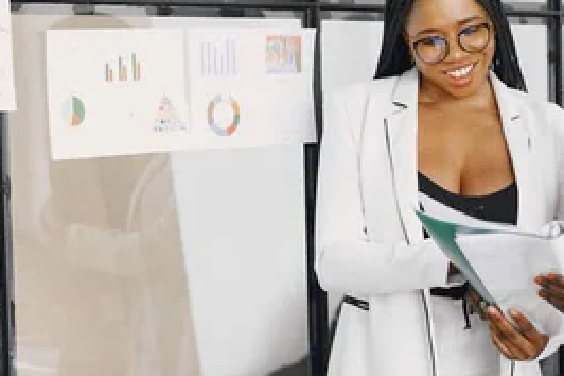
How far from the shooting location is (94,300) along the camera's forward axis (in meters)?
2.57

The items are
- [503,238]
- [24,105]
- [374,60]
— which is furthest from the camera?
[374,60]

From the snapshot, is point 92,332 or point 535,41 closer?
point 92,332

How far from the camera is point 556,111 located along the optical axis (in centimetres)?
270

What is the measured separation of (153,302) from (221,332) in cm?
17

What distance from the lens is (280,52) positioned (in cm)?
281

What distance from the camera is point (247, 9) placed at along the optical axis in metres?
2.76

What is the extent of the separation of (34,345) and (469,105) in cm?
95

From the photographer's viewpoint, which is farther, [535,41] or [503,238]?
[535,41]

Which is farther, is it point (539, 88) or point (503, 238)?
point (539, 88)

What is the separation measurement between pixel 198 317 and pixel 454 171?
60 cm

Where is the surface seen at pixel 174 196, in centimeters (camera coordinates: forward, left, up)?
(267, 21, -2)

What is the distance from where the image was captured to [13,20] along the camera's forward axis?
2.47 metres

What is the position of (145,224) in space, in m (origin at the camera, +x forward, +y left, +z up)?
(2.64, 0.27, -0.07)

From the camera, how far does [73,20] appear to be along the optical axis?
2.54 meters

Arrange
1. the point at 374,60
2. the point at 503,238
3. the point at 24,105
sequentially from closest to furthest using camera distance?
the point at 503,238
the point at 24,105
the point at 374,60

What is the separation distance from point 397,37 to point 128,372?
0.84m

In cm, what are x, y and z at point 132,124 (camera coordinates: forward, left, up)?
(260, 29, 12)

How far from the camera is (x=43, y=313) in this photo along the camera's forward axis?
8.22 feet

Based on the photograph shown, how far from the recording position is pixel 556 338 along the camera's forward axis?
245cm

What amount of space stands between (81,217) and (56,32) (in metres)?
0.35

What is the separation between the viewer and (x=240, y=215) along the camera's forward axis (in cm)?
276

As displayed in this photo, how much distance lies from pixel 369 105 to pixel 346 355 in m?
0.48
